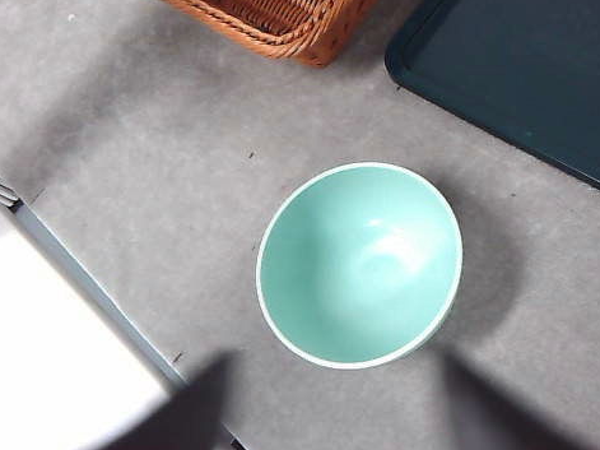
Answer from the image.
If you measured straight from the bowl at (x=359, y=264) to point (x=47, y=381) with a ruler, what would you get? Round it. ~26 centimeters.
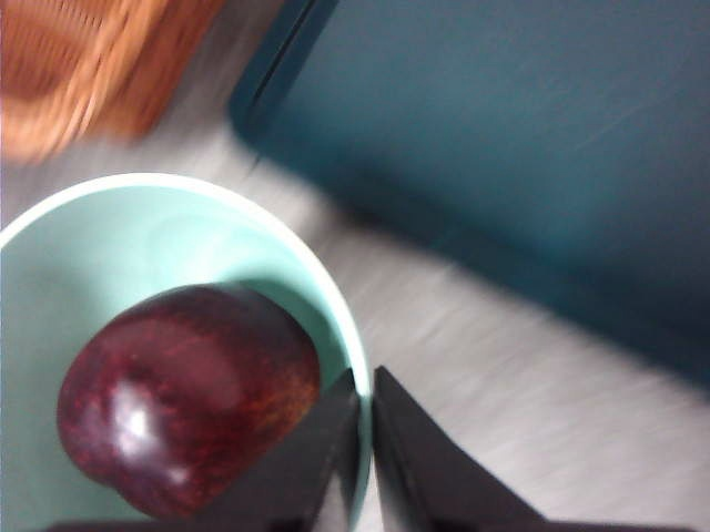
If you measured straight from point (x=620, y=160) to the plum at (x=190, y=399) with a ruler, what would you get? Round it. ~18 centimeters.
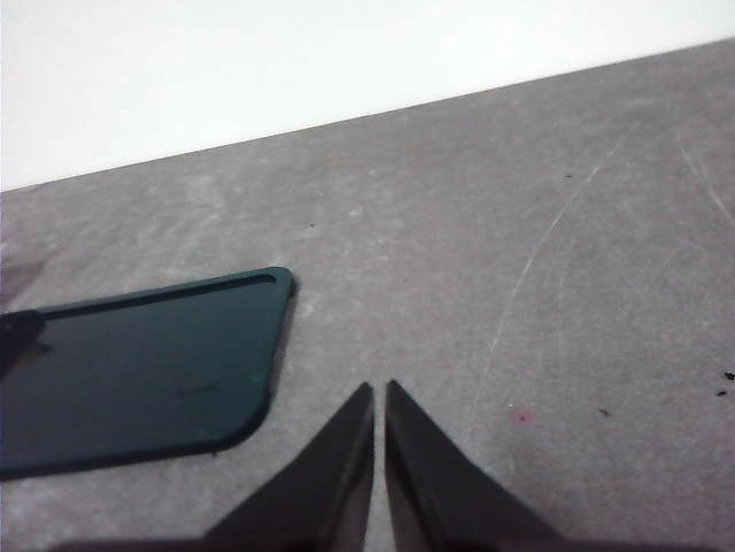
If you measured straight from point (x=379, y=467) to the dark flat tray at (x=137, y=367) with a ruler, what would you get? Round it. ~19 centimeters.
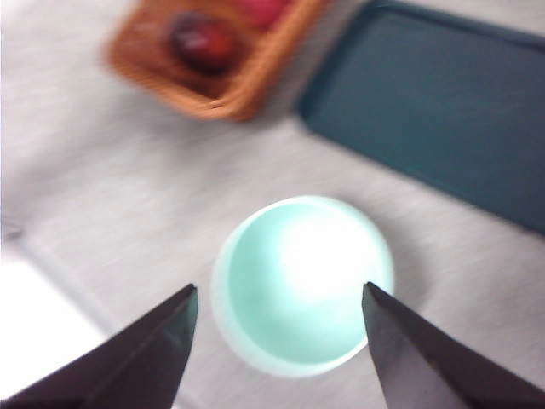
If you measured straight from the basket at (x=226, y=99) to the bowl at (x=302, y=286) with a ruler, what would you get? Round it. ~17 centimeters.
